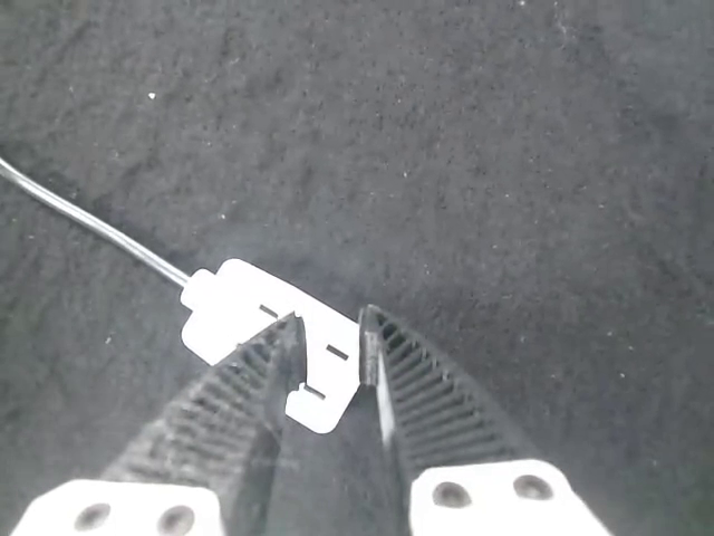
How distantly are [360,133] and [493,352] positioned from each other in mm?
78

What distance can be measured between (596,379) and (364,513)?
77mm

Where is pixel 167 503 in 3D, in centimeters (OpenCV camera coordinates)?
(-2.6, 3.5, 7.3)

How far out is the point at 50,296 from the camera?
158 mm

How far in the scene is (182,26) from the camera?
0.543ft

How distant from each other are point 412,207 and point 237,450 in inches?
3.66

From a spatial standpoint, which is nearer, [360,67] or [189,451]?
[189,451]

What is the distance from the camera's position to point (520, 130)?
15.6cm

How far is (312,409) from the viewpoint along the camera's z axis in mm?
134

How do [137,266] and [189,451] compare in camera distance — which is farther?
[137,266]

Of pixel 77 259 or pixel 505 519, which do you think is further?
pixel 77 259

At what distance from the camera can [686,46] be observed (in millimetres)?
156

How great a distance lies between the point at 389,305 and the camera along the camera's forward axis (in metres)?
0.15

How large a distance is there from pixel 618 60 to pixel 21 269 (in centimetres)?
19.6

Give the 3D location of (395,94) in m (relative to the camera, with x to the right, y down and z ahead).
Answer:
(0.014, -0.052, 0.159)

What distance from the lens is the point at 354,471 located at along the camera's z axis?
147 mm

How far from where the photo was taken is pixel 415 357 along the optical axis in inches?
4.32
